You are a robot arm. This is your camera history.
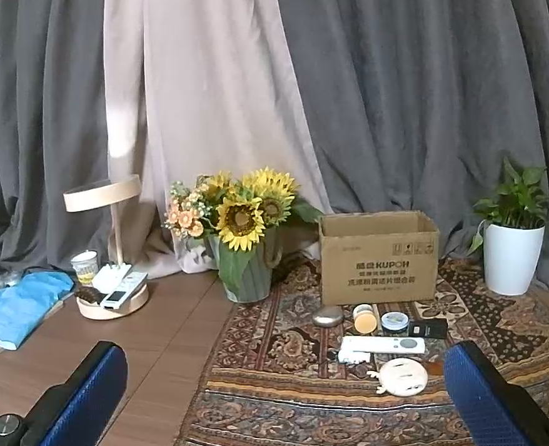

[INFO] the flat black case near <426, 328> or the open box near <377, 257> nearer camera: flat black case
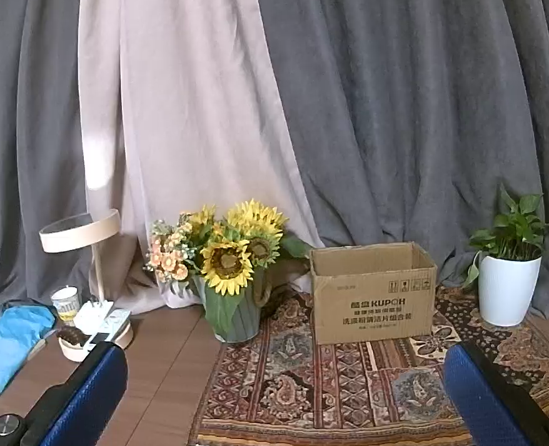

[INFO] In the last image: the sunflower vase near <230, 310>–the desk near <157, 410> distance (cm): 22
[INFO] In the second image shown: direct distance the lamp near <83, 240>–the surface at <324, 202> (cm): 53
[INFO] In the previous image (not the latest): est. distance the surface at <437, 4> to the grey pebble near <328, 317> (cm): 67
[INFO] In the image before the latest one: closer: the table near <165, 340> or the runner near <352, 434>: runner
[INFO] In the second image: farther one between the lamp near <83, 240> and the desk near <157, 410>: lamp
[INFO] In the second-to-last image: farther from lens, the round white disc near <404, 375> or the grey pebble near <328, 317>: grey pebble
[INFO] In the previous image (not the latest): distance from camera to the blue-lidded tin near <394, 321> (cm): 64
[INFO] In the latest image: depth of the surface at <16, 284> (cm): 95
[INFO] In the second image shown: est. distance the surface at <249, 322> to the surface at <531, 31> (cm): 83
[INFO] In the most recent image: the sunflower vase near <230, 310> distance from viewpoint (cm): 63
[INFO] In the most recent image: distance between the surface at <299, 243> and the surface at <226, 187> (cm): 20
